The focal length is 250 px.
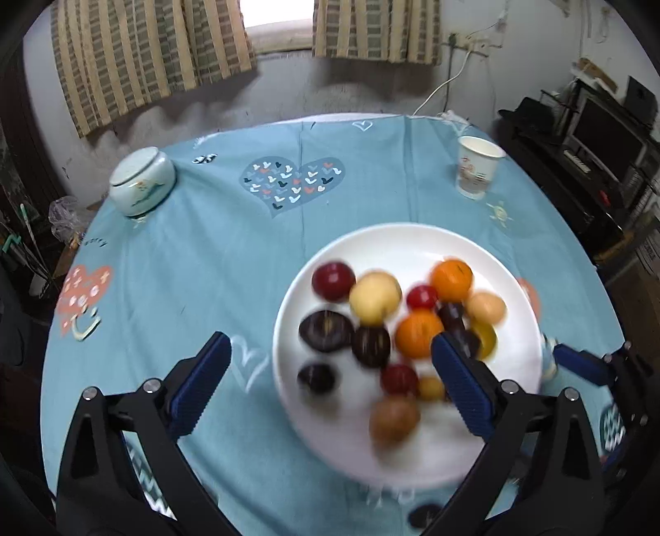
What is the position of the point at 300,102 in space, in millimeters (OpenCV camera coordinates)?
(-118, -635, 864)

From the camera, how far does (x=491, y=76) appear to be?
743mm

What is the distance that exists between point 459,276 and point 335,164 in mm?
273

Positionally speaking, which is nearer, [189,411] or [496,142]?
[189,411]

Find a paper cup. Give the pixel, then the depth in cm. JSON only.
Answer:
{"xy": [476, 171], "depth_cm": 30.6}

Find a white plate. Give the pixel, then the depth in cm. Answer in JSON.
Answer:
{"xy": [412, 243], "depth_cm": 26.9}

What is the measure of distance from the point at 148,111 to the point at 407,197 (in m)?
1.082

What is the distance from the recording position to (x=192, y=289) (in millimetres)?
263

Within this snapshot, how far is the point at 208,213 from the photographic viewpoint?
1.108 ft

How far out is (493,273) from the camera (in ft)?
0.779

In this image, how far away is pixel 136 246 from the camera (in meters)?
0.309

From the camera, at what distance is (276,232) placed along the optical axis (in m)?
0.310

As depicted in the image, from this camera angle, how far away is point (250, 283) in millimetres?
269

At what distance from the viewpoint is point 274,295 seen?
0.849 feet

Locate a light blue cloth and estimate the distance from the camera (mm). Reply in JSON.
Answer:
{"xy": [206, 230], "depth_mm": 318}

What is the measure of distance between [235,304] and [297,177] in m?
0.227

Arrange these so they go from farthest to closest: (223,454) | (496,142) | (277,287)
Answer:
(496,142) > (277,287) > (223,454)

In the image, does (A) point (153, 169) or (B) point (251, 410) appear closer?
(B) point (251, 410)

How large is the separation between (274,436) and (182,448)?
95 millimetres

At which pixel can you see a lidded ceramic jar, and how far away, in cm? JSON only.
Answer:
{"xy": [142, 181], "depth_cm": 31.9}

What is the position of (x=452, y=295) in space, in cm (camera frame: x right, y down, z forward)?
(11.5, 3.2, 21.8)
